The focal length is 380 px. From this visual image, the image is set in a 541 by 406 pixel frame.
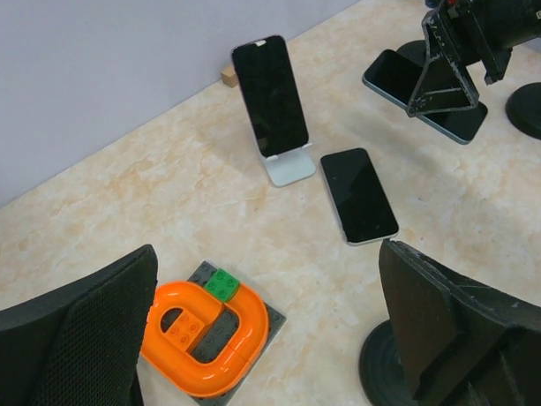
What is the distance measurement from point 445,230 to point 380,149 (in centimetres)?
15.3

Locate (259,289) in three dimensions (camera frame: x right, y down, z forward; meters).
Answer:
(-0.013, 0.107, 0.469)

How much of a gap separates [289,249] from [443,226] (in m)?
0.201

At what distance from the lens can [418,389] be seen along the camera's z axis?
4.43 inches

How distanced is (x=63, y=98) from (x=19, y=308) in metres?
0.546

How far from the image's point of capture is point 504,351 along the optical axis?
7.3 centimetres

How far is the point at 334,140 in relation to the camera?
1.920ft

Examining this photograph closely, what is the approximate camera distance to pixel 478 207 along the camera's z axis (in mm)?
497

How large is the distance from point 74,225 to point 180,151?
19.0cm

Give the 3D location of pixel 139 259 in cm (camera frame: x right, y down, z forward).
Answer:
(-4.3, 1.9, 12.5)

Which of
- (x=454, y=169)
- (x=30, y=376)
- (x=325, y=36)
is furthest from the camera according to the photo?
(x=325, y=36)

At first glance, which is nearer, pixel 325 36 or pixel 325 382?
pixel 325 382

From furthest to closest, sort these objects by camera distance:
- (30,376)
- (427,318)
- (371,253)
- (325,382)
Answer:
(371,253) > (325,382) > (427,318) > (30,376)

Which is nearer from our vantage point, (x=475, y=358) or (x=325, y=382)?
(x=475, y=358)

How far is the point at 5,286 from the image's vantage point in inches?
20.06

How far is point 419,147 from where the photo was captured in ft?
1.839

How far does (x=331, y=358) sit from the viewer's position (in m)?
0.418

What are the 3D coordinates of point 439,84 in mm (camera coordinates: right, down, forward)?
(172, -120, 383)

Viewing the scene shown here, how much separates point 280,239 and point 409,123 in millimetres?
279

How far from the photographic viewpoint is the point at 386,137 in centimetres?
57.7

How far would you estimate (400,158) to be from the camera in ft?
1.816

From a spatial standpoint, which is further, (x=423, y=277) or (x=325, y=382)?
(x=325, y=382)

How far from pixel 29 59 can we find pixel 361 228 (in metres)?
0.476
